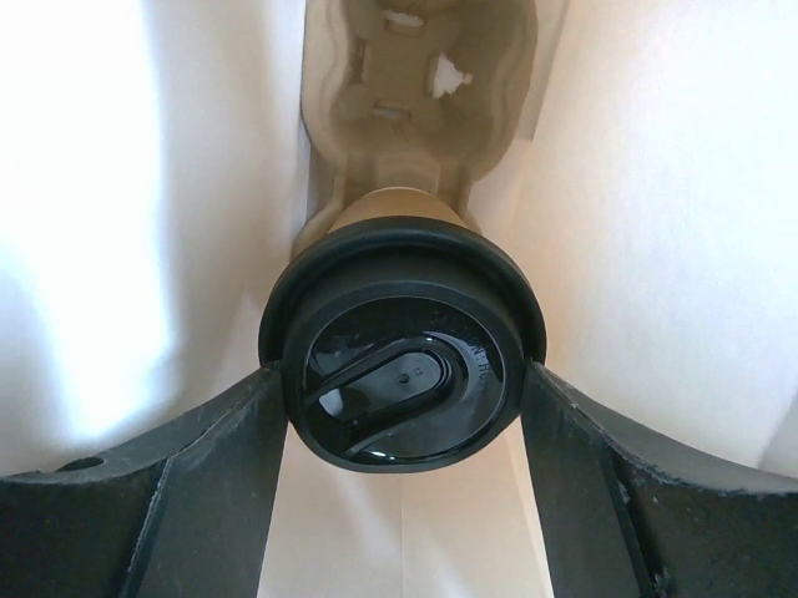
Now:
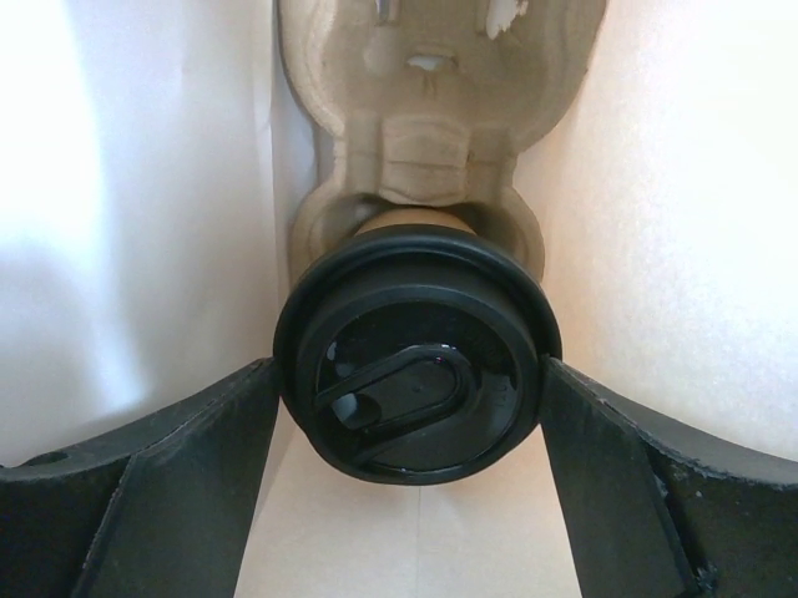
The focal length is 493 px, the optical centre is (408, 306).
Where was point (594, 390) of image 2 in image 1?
on the gripper
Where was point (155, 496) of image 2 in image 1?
on the gripper
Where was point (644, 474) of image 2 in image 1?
on the gripper
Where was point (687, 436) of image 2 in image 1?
on the gripper
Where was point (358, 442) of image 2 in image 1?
moved
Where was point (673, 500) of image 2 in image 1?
on the gripper
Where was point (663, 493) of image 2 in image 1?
on the gripper
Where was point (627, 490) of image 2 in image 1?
on the gripper
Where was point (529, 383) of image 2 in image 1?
moved
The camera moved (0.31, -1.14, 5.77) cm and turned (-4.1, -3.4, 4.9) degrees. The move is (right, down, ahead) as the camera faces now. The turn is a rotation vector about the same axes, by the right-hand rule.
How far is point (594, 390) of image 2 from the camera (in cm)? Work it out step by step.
Same point in image 1: it moves with the camera, so can't triangulate
Depth by eye: about 11.5 cm
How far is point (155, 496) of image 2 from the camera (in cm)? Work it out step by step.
Same point in image 1: it moves with the camera, so can't triangulate
Depth by eye: about 7.7 cm
